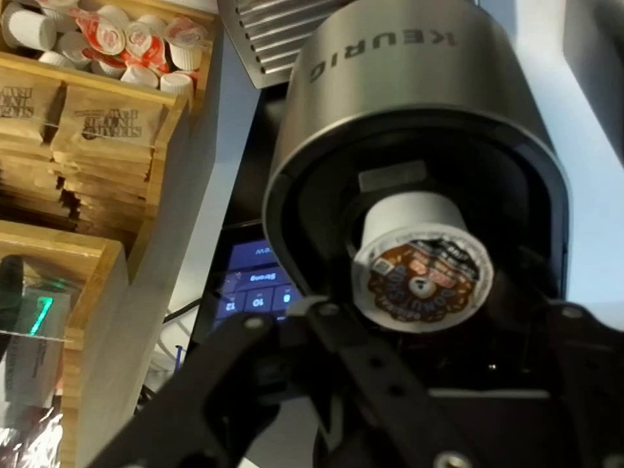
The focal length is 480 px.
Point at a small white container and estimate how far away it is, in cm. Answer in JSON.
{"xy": [180, 78], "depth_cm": 41.7}
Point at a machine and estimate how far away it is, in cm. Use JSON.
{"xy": [460, 372], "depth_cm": 21.1}
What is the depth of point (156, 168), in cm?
30.1
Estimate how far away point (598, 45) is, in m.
0.345
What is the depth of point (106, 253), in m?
0.238
